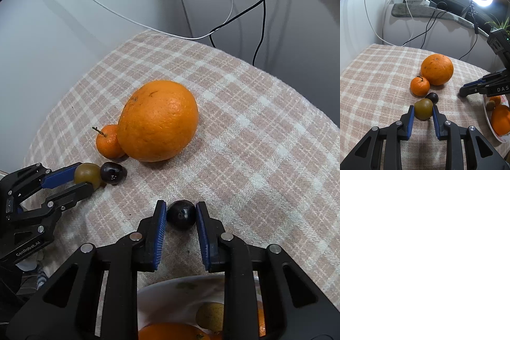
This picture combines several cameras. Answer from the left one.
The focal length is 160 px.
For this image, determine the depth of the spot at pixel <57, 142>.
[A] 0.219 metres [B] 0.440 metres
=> A
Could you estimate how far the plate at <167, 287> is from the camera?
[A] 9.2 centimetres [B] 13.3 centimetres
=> A
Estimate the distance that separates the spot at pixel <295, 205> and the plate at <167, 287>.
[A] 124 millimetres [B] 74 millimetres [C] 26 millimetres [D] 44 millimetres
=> A
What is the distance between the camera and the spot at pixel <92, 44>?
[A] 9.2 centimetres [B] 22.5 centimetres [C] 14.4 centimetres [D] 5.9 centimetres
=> B
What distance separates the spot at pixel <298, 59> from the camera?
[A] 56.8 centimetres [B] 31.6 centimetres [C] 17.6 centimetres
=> C
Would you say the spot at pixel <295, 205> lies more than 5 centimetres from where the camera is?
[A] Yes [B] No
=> A
